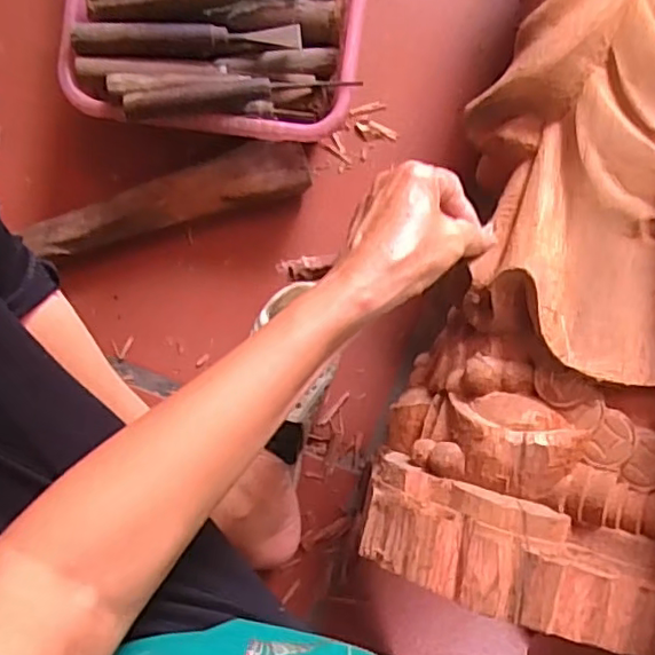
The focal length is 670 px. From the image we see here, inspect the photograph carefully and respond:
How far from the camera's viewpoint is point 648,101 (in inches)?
16.47

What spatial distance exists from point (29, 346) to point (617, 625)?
0.36 meters

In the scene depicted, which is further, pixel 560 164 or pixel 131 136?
pixel 131 136

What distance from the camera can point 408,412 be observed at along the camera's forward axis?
0.48 meters

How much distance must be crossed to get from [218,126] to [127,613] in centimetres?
35.4

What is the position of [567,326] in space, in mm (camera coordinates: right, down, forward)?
(147, 0, 409)

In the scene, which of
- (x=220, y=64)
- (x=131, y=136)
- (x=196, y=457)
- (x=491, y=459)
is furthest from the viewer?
(x=131, y=136)

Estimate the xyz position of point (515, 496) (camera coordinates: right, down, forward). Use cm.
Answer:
(11.4, 10.2, 40.5)

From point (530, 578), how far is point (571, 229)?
214 mm

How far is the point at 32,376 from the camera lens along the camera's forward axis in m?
0.34

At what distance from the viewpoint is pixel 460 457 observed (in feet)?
1.38

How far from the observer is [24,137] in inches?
24.35

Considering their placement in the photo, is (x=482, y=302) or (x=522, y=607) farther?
(x=482, y=302)

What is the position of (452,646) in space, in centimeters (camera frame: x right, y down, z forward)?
(11.3, 28.9, 60.6)

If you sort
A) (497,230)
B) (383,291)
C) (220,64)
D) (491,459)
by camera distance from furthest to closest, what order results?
(220,64), (497,230), (491,459), (383,291)

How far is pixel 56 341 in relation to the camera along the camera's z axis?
370mm

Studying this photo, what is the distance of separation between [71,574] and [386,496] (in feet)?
0.67

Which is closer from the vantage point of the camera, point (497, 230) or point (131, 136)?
point (497, 230)

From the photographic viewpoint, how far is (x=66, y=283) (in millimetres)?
590

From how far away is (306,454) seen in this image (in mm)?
607

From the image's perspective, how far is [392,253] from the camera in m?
0.37

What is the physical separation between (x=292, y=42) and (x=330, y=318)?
0.28 m

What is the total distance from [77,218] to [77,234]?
14mm
